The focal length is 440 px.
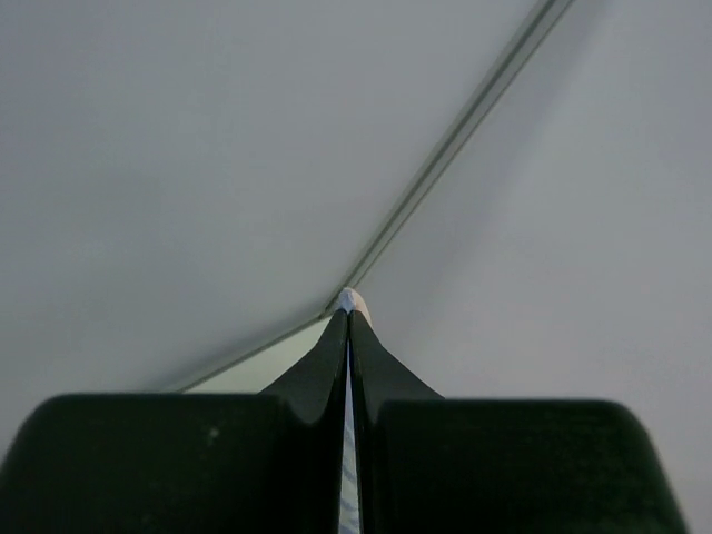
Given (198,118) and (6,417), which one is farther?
(6,417)

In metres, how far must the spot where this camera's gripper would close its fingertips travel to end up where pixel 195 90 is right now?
0.236

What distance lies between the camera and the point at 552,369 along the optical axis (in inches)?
26.74

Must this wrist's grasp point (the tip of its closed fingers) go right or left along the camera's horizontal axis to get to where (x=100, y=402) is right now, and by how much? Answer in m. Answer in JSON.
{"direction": "left", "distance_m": 0.017}

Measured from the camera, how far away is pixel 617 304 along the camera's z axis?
58.6cm

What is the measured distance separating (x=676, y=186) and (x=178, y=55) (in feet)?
1.771

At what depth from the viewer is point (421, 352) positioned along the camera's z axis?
853 millimetres

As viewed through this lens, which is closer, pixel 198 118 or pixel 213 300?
pixel 198 118

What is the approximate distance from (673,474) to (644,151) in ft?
1.470

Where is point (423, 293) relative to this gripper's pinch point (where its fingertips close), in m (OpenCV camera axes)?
(0.125, 0.025, 0.655)

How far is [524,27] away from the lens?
54.8 centimetres

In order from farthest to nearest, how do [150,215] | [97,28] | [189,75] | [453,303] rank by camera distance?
1. [453,303]
2. [150,215]
3. [189,75]
4. [97,28]

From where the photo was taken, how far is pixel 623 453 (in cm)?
3.2

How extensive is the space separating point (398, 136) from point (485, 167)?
0.174 metres

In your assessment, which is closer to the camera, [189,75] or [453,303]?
[189,75]

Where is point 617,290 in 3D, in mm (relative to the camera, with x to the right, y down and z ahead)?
(350, 29, 581)

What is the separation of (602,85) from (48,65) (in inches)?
21.94

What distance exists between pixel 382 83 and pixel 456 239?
1.121 feet

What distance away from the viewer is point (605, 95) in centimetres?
52.3

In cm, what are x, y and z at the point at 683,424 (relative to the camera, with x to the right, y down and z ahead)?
(43.6, 20.7, 57.7)

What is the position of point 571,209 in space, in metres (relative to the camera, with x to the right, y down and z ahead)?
(0.291, -0.081, 0.589)

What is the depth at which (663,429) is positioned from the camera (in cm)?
59.7

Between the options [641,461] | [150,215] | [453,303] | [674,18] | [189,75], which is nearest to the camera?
[641,461]

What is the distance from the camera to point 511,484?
0.101ft

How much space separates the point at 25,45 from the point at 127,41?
50 millimetres

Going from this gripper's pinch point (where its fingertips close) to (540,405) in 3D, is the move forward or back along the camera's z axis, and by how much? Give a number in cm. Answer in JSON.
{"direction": "back", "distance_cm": 11.5}

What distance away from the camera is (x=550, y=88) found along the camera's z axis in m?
0.561
